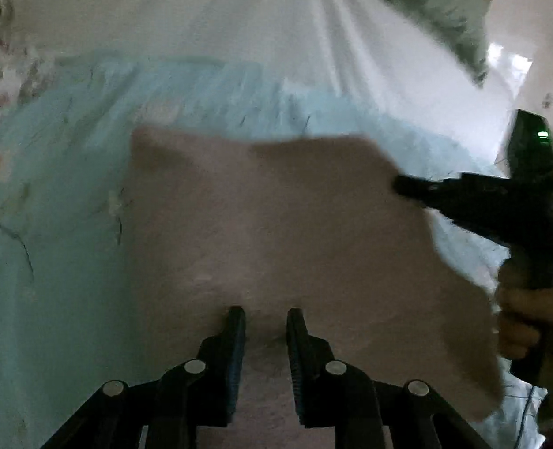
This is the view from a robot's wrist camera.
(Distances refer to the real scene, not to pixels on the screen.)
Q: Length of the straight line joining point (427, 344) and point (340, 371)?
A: Around 5 in.
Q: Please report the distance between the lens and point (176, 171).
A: I'd say 8 in.
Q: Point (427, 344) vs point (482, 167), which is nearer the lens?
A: Pretty sure it's point (427, 344).
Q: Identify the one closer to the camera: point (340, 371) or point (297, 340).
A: Point (340, 371).
